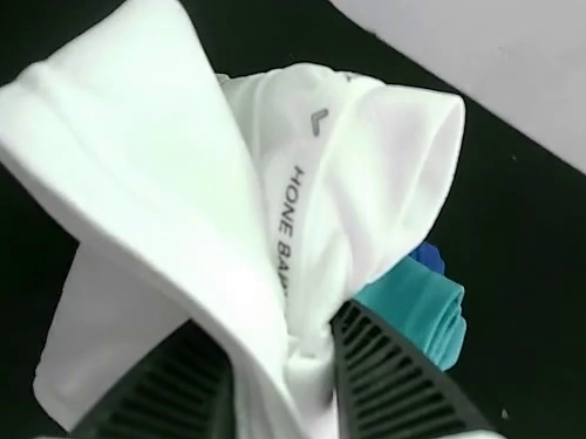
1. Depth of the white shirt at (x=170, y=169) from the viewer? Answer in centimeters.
10.9
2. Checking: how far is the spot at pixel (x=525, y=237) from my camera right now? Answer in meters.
0.450
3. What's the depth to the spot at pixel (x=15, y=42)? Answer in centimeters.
29.6
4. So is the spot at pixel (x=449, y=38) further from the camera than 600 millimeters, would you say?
nope
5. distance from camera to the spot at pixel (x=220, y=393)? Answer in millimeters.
98
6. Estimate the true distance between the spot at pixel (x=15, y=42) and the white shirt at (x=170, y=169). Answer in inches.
9.5
